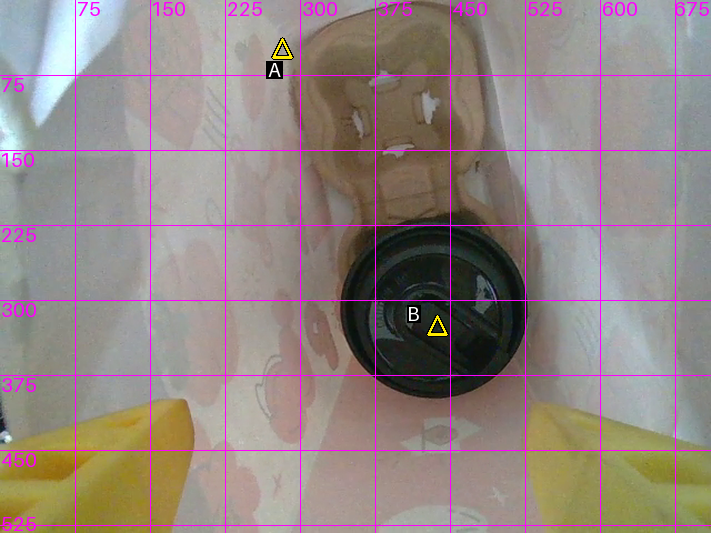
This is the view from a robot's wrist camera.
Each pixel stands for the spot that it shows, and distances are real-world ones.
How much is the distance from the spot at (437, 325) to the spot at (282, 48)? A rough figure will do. 170 mm.
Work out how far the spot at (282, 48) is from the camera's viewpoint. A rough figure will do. 238 mm.
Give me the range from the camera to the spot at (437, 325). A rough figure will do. 197 mm.
